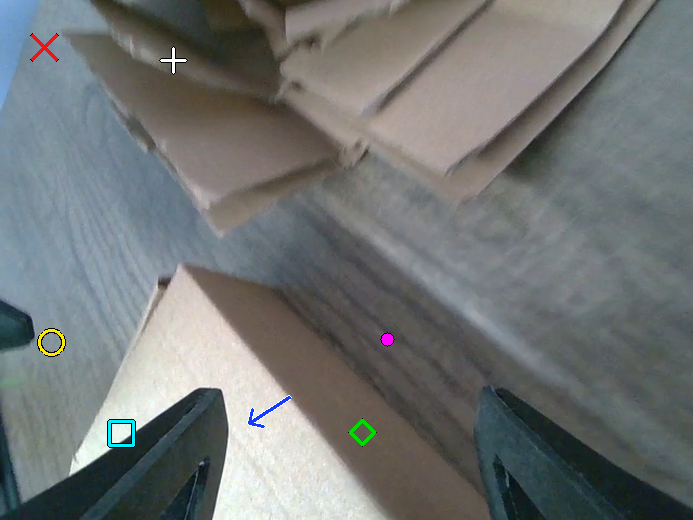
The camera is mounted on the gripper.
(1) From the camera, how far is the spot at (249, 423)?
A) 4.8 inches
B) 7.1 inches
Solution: A) 4.8 inches
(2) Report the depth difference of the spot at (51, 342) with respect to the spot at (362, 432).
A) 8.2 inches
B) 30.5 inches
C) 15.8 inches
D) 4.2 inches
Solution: A) 8.2 inches
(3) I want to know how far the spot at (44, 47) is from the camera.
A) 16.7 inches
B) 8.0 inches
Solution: A) 16.7 inches
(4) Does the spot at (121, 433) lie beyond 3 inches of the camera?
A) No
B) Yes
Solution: B) Yes
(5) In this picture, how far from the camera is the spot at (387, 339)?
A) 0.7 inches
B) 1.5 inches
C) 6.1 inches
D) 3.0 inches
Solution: C) 6.1 inches
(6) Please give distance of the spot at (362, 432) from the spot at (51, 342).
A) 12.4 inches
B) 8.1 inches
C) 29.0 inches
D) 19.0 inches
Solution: A) 12.4 inches
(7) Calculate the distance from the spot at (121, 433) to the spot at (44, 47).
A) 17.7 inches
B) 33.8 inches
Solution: A) 17.7 inches
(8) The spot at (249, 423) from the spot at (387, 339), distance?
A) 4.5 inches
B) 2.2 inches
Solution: B) 2.2 inches
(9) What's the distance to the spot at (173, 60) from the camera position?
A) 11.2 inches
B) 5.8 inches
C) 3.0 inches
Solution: B) 5.8 inches
